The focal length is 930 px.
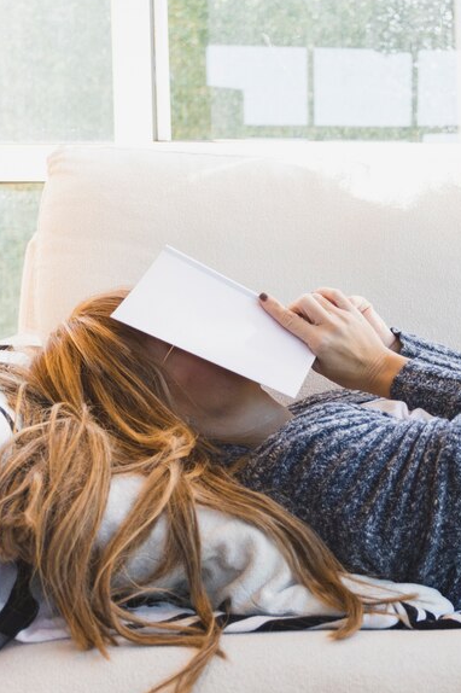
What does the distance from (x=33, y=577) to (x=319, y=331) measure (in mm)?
447

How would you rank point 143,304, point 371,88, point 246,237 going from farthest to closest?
point 371,88 > point 246,237 > point 143,304

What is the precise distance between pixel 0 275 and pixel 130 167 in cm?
81

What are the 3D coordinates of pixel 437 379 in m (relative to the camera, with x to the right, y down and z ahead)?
(0.24, 0.04, 1.07)

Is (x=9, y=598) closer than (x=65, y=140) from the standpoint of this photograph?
Yes

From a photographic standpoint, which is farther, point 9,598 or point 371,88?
point 371,88

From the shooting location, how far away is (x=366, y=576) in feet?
3.11

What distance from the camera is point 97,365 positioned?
3.43 feet

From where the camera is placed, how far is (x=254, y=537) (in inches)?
34.9

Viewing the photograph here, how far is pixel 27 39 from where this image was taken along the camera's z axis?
2.01 metres

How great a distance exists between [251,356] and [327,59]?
120 cm

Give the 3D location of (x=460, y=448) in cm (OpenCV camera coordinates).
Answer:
(23, 10, 92)

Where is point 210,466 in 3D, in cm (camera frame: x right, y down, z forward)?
(-2, 13, 100)

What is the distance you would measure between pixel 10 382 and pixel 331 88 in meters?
1.26

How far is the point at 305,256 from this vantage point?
1332 millimetres

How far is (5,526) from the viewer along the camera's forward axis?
824mm

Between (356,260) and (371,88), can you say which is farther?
(371,88)

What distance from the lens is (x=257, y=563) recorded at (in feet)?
2.88

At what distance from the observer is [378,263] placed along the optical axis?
1337 millimetres

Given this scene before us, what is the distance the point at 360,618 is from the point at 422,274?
63 cm

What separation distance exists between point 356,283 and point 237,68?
89 cm

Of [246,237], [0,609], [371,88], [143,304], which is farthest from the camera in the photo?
[371,88]

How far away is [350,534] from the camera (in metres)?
0.93
